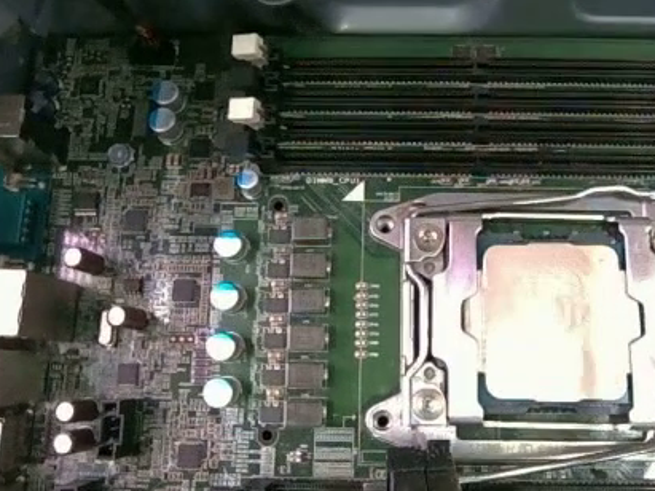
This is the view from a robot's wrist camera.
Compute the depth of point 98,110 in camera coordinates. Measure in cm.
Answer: 20.3 centimeters
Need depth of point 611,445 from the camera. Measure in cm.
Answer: 16.7 centimeters
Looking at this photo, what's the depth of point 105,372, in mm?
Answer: 187 millimeters
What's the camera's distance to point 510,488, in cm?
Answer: 16.8 centimeters
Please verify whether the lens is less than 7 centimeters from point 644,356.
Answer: No
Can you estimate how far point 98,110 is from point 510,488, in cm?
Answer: 16.6 centimeters
